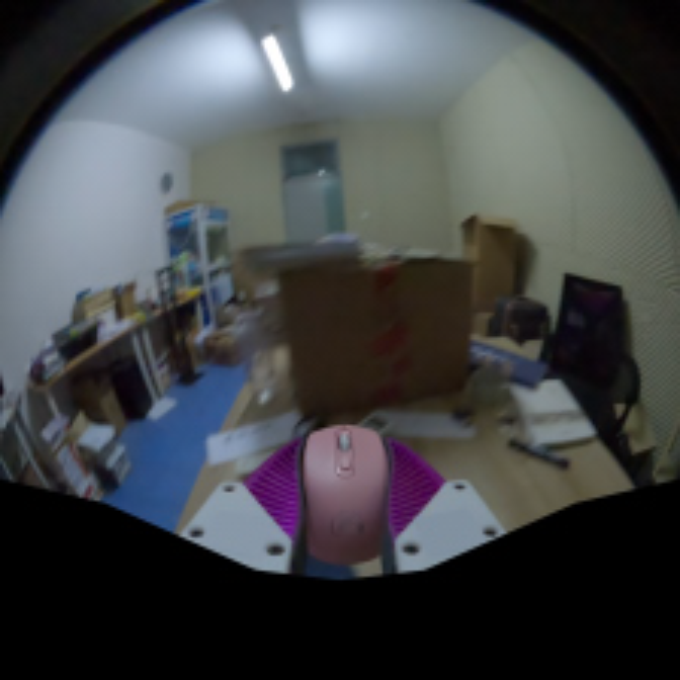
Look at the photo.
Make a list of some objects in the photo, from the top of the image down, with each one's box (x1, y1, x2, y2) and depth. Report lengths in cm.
1. cardboard box: [461, 216, 516, 313]; 179.9 cm
2. cardboard box: [279, 258, 471, 416]; 50.5 cm
3. cardboard box: [115, 282, 137, 319]; 175.7 cm
4. black bag: [489, 298, 549, 343]; 154.3 cm
5. cardboard box: [471, 313, 492, 337]; 195.8 cm
6. cardboard box: [203, 331, 243, 367]; 254.5 cm
7. white paper: [510, 379, 595, 446]; 41.8 cm
8. white paper: [206, 410, 301, 464]; 48.1 cm
9. white paper: [370, 410, 477, 440]; 49.2 cm
10. black marker: [510, 437, 571, 468]; 33.6 cm

